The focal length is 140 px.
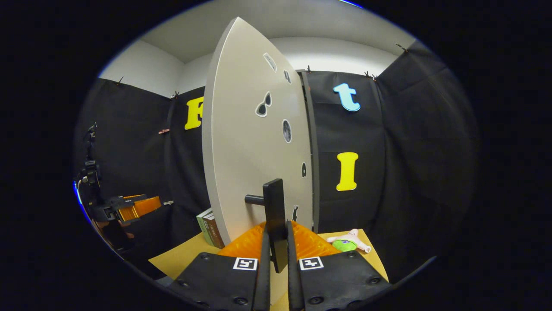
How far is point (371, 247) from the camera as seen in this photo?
423 mm

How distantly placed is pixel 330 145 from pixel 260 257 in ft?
2.703

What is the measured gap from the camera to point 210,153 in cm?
10.5

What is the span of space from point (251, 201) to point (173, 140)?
3.540 ft

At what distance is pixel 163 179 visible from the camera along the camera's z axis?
2.790 feet

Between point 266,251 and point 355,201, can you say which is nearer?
point 266,251

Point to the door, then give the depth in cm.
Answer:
(246, 155), 14.1 cm

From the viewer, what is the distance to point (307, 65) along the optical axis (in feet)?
2.685

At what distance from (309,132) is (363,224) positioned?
95.6cm

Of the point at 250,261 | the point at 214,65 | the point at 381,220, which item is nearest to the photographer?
the point at 250,261

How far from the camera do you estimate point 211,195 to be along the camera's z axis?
0.351 ft

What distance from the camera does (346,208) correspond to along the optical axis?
81.0cm

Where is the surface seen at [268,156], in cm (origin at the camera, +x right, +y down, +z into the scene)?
(-1.0, -0.4, 18.0)

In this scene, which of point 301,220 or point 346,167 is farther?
point 346,167

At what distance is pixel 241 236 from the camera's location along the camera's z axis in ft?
0.334

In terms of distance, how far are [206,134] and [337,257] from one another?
0.144 m

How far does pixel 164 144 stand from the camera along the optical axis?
849 millimetres

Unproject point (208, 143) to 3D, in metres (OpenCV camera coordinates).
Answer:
(-0.058, -0.015, 0.106)
